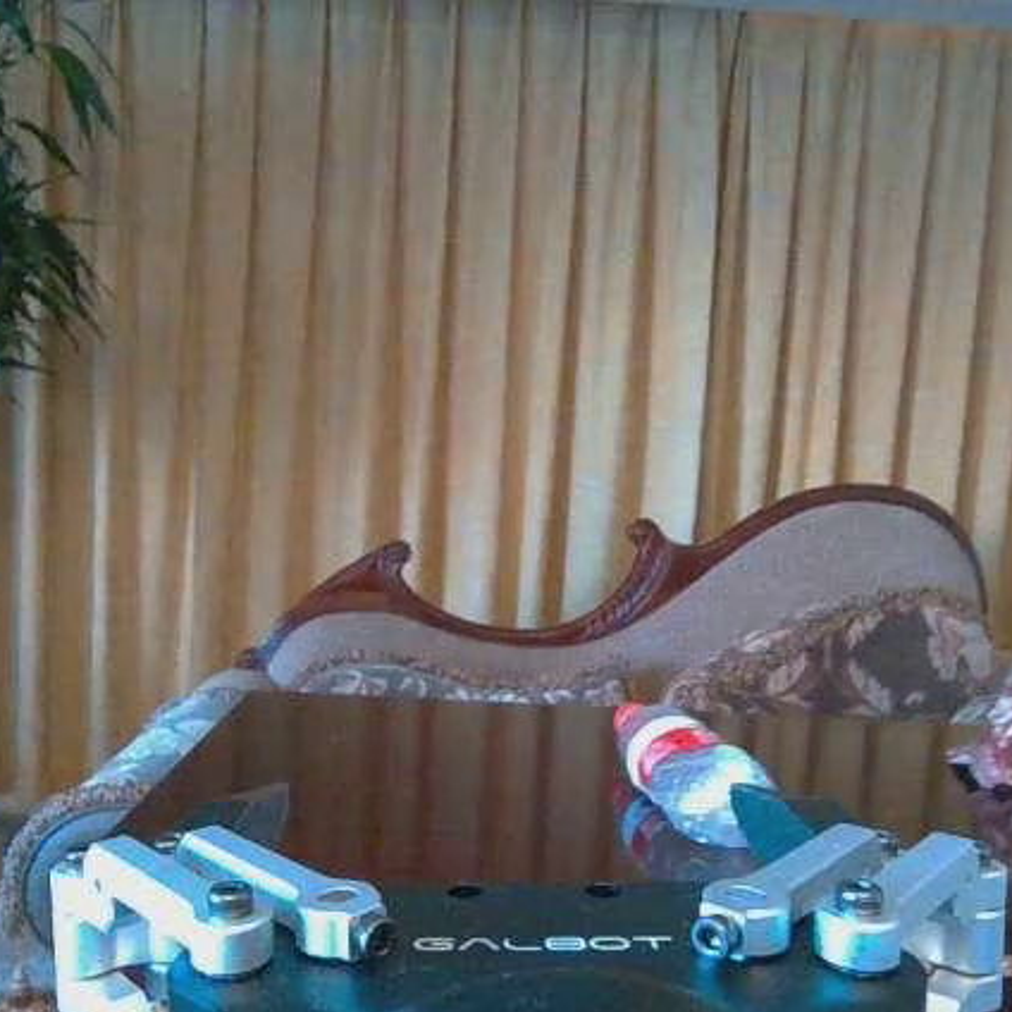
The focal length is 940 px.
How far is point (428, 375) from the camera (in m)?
2.596
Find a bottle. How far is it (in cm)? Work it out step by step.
Position in the image: (686, 769)
Edges: (660, 806), (711, 731)
Apparent size = sqrt((711 - 660)^2 + (806 - 731)^2) = 91 px
Physical size: about 6.5 cm
Depth = focal length * physical size / apparent size = 940 * 6.5 / 91 = 67.1 cm
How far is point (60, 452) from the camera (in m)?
2.563
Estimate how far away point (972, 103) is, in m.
2.618
